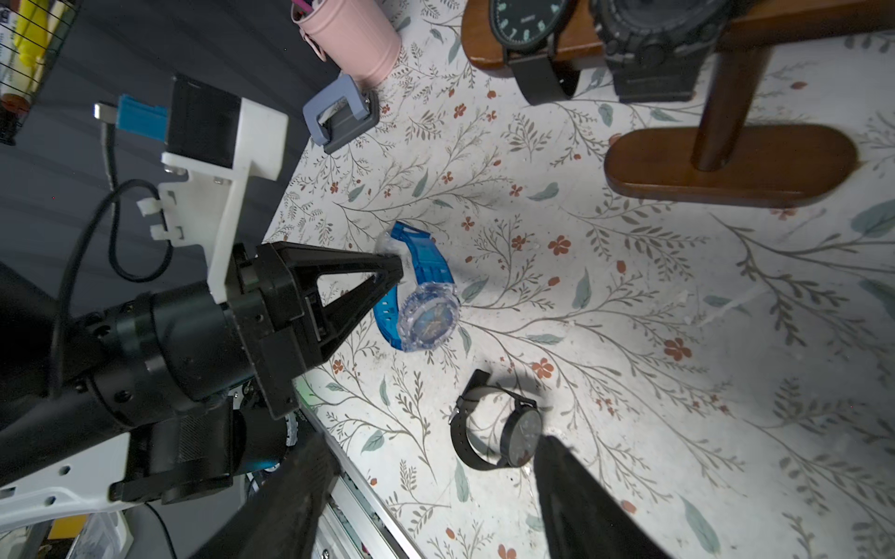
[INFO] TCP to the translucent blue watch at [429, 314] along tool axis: 74mm
